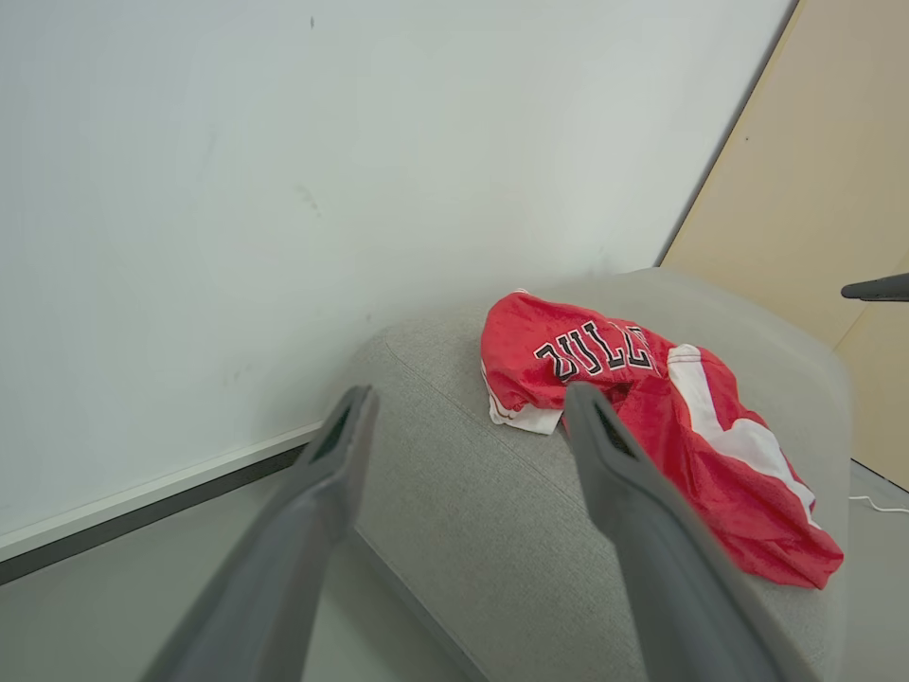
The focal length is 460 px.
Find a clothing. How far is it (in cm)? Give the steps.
Pixel: (659, 417)
Edges: (487, 318), (812, 512)
Span in pixels = √((812 − 487)² + (512 − 318)²) = 378 px
Physical span ≈ 33.0 cm
Distance = focal length × physical span / span in pixels = 460 × 33.0 / 378 = 40.2 cm
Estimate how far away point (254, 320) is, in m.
0.561
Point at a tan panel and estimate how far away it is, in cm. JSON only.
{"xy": [896, 143], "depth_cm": 117.9}
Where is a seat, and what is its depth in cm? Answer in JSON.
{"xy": [460, 475], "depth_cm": 45.1}
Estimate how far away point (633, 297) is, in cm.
84.1
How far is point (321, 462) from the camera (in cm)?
8.6
